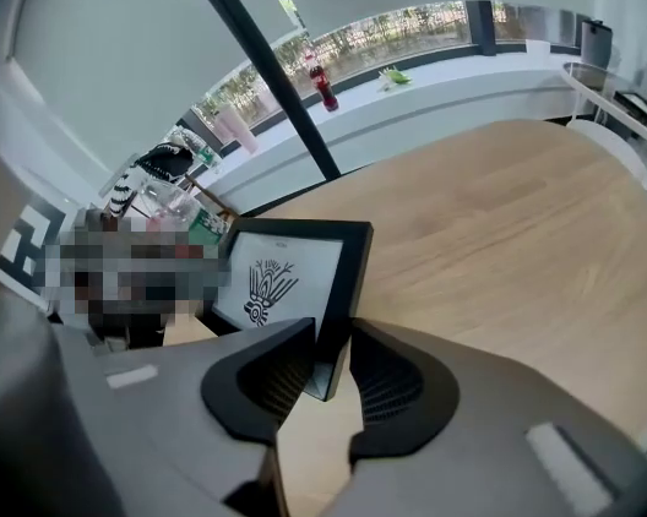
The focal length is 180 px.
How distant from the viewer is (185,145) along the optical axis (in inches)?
27.87

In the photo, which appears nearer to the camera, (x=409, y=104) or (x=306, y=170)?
(x=409, y=104)

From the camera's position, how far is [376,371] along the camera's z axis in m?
0.08

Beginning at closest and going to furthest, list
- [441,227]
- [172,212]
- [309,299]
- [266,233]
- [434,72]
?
[309,299]
[266,233]
[441,227]
[172,212]
[434,72]

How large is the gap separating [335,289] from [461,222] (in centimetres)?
17.7

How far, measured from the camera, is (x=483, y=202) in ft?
0.57

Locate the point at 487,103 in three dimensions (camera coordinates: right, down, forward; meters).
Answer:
(0.679, -0.625, 0.434)

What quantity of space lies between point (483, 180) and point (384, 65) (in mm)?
887

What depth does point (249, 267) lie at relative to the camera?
0.524 ft

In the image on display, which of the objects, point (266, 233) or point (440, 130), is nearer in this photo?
point (266, 233)

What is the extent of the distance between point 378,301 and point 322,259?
104mm

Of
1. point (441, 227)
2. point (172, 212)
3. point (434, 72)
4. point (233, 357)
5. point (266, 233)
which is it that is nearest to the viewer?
point (233, 357)

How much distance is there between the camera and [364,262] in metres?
0.12

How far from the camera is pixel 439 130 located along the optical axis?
0.60 m

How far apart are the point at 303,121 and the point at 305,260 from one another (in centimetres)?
39.9

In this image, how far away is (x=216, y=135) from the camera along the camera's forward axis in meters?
0.97

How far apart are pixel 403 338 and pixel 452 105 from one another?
2.940ft

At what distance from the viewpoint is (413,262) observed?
0.636ft

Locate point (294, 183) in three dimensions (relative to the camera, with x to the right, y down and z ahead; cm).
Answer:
(-15.6, -39.3, 91.7)

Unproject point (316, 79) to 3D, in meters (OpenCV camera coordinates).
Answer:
(-0.038, -0.671, 0.508)

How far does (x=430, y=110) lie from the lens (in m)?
0.53

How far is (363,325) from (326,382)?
54 mm
